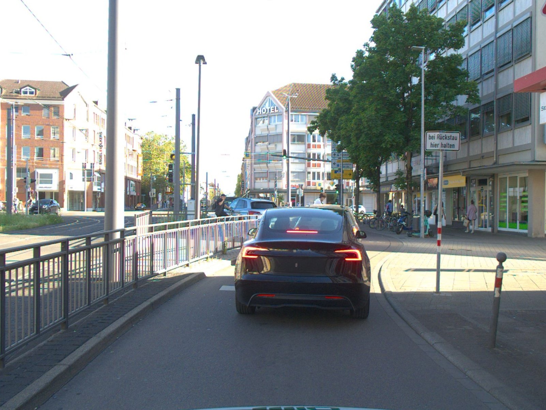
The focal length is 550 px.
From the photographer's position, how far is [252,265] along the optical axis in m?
6.94

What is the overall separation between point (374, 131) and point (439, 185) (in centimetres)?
1293

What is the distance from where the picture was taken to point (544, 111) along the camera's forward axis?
9.30m

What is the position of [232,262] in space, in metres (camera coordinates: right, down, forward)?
(-0.96, 1.30, 13.20)

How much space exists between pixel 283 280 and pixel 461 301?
3.31 m

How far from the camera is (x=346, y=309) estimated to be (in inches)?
274

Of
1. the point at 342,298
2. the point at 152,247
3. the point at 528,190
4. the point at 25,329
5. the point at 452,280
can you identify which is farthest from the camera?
the point at 528,190

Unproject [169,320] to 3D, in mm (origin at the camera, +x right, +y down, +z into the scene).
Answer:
(-1346, 1438, 7174)

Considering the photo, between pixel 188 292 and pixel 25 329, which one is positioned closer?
pixel 25 329

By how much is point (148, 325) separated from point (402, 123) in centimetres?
2392

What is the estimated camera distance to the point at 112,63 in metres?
9.64

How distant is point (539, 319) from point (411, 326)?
5.59ft

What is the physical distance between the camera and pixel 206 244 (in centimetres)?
1282

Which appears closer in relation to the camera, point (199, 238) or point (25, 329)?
point (25, 329)

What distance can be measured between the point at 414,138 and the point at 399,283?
18.2m

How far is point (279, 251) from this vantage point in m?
6.83

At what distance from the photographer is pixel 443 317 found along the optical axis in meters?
7.41

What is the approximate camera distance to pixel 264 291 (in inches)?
272

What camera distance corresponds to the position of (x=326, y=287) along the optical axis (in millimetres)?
6767

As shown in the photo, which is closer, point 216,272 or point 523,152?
point 216,272

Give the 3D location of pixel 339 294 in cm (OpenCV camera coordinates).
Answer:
(81, 105, 681)

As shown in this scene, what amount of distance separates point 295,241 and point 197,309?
1932 mm

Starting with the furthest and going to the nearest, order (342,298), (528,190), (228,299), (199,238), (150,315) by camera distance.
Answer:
(528,190) > (199,238) > (228,299) > (150,315) > (342,298)
